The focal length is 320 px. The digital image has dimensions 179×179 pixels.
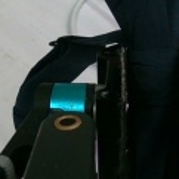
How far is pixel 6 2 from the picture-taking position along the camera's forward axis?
34.3 centimetres

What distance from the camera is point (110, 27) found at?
1.027 feet

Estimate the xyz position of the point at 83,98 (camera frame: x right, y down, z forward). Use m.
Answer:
(-0.001, 0.002, 0.084)

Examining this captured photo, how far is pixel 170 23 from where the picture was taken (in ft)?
0.335

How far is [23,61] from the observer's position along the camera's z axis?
0.299 metres

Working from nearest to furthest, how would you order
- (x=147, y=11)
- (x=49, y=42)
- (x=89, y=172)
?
(x=89, y=172) → (x=147, y=11) → (x=49, y=42)

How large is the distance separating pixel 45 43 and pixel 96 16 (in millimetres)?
59

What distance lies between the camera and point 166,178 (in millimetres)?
100

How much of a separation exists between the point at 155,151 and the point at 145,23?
0.128 feet

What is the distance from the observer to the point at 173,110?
101mm

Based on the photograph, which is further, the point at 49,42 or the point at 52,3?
the point at 52,3

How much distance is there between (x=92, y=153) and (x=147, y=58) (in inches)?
1.80

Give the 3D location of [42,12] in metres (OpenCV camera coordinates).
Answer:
(-0.048, -0.079, 0.331)

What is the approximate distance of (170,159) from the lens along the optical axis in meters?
0.099

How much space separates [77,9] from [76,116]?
0.879ft

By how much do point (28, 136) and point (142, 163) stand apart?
3.9cm

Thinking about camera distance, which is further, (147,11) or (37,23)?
(37,23)

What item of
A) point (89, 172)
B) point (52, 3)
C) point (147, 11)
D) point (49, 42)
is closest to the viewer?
point (89, 172)

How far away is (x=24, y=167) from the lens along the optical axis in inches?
2.87

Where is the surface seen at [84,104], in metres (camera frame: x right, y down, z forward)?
(-0.001, 0.004, 0.082)

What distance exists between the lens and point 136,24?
0.315 feet

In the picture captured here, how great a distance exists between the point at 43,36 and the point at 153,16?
0.754ft
